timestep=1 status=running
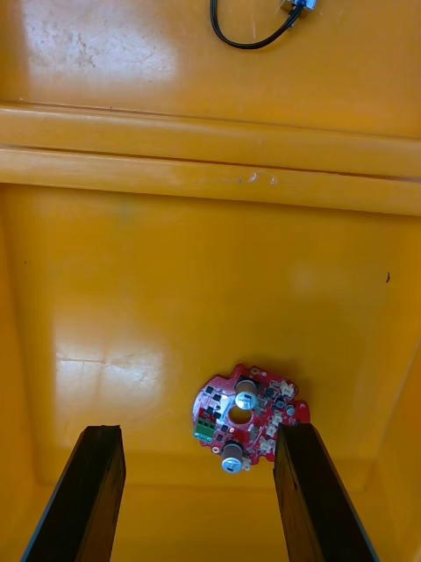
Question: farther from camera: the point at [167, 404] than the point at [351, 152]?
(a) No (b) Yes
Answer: b

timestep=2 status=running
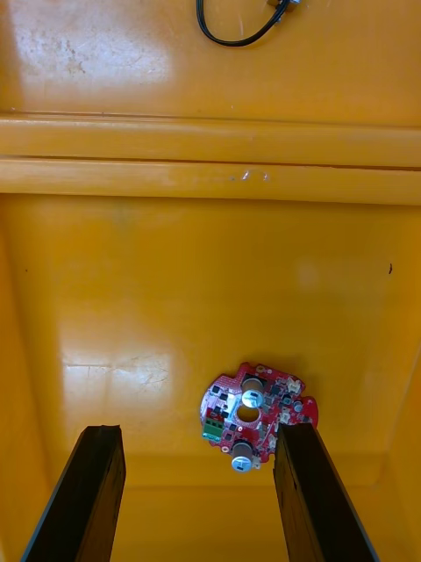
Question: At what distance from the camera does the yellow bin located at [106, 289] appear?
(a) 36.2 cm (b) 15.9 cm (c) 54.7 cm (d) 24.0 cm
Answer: d

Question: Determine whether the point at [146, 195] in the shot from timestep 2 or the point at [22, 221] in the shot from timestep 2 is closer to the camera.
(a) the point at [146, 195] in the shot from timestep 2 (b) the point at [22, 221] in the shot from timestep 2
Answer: a

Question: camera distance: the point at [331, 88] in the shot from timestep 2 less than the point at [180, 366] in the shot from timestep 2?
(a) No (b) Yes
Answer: b

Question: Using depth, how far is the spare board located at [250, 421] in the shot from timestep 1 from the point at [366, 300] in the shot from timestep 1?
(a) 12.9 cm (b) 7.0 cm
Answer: a

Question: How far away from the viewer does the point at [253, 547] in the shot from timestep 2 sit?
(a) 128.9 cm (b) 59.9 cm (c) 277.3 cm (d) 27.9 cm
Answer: d

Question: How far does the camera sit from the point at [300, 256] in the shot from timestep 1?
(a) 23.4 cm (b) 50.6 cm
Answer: a

